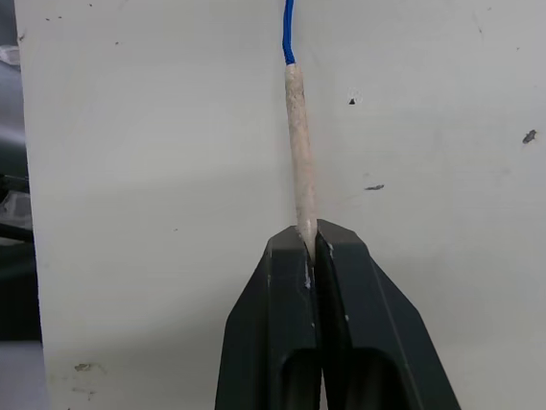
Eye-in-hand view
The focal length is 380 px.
Operator: How far does the surface at (x=474, y=206) lie from the point of view of this shot? Measure in inches. Format: JSON
Robot: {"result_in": 4.5}
Operator: I want to know how far the surface at (x=474, y=206) is from the surface at (x=249, y=122). Measure in inches. Format: JSON
Robot: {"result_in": 2.9}
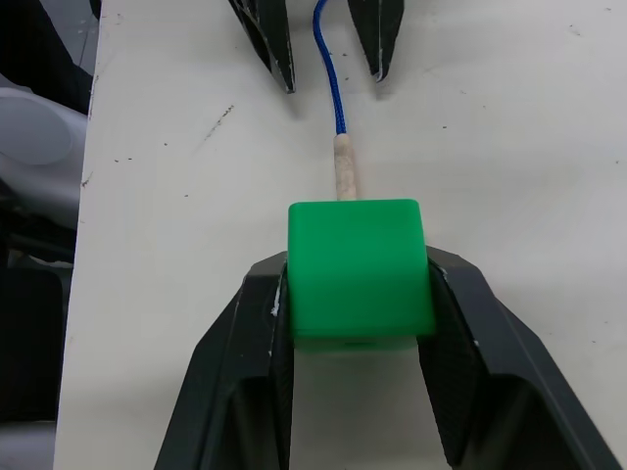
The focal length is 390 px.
Operator: How far does the surface at (x=346, y=222) lie from the point of view of this shot? Measure in inches. Format: JSON
Robot: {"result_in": 3.2}
Operator: I want to know how far the surface at (x=178, y=125) is from the surface at (x=441, y=104). Measure in inches. Format: JSON
Robot: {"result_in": 3.4}
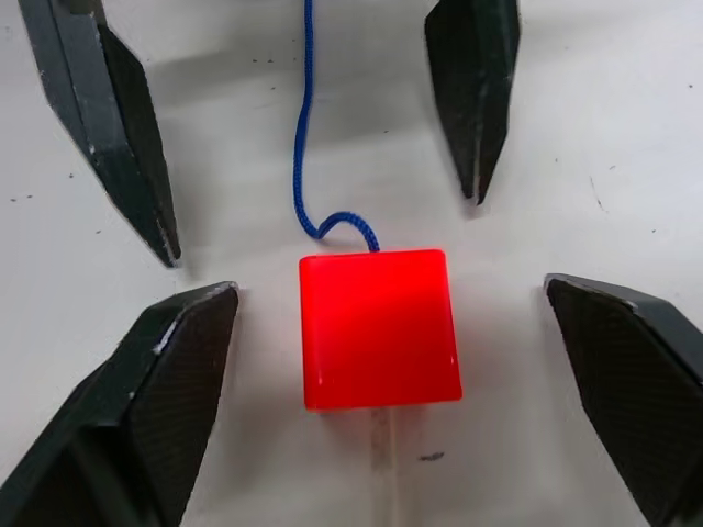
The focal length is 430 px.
Operator: How far does the surface at (x=504, y=240) lie from the point of view of this shot? Measure in inches. Format: JSON
Robot: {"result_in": 4.4}
Operator: I want to know how far the surface at (x=107, y=148) is from the surface at (x=692, y=333). Measure in inches. Format: JSON
Robot: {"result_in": 4.2}
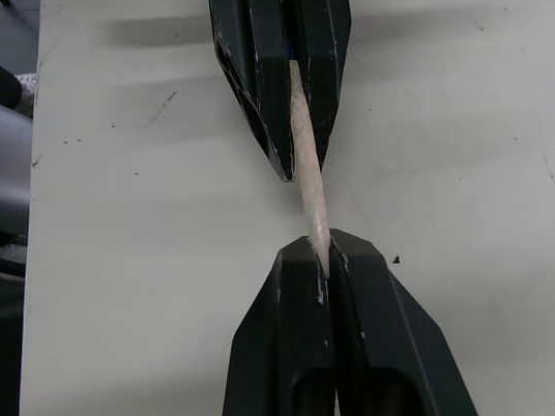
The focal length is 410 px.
Operator: How far does the surface at (x=199, y=237) lie from the point of view of this shot? Measure in inches. Format: JSON
Robot: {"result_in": 4.7}
Operator: I want to know how far the surface at (x=155, y=92) is from the surface at (x=279, y=226). Measure in inches. Format: JSON
Robot: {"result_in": 2.7}
